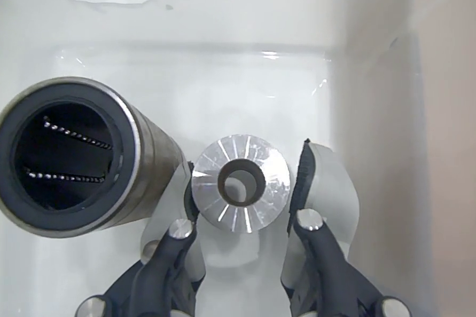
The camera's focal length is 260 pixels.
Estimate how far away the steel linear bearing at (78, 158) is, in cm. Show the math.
True size ≈ 5.0 cm
Edge pixels: (32, 232), (119, 95)
Size in pixels = sqrt((119 - 32)^2 + (232 - 95)^2) = 162 px
Distance = focal length * true size / size in pixels = 260 * 5.0 / 162 = 8.0 cm
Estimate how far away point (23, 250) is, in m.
0.138
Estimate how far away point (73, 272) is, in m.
0.140
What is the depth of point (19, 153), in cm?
7.9
